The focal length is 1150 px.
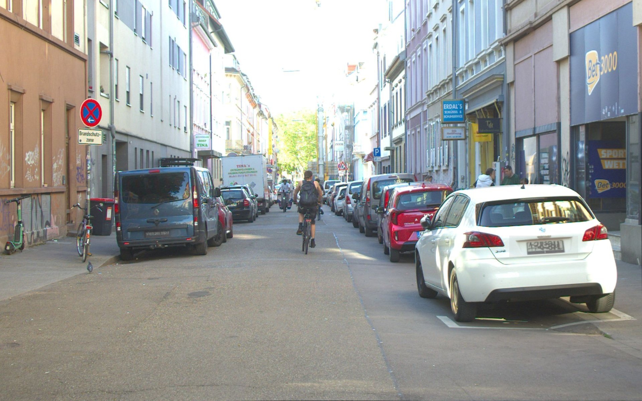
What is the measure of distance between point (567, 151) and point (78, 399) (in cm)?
1785

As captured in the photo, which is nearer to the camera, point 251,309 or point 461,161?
point 251,309

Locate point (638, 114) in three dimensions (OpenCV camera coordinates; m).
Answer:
(5.30, -1.36, 19.02)

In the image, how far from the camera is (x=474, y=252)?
486 inches

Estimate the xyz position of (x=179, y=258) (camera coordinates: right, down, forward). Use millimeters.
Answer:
(-2768, 1226, 22718)

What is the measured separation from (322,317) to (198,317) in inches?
54.3

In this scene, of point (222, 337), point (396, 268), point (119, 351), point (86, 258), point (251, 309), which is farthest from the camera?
point (86, 258)

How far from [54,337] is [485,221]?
4.71 metres

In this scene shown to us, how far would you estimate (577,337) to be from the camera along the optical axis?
1155 cm

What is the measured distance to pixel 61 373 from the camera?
911cm

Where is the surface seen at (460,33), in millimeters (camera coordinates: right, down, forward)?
(5249, -5991, 42473)

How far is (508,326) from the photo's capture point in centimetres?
1249

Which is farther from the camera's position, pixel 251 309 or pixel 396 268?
pixel 396 268

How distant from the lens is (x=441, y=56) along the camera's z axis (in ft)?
163

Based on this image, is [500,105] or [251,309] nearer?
[251,309]

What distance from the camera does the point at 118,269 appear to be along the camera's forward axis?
2009 cm

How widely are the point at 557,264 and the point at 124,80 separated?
28.1 m

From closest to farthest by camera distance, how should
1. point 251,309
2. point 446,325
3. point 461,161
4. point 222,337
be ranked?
point 222,337 → point 446,325 → point 251,309 → point 461,161

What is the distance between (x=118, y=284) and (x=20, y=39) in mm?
10008

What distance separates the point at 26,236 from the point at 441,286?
12615 mm

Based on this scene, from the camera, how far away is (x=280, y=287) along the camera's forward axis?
16.1 meters

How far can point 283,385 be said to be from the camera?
861cm

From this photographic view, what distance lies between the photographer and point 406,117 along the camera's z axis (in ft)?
226
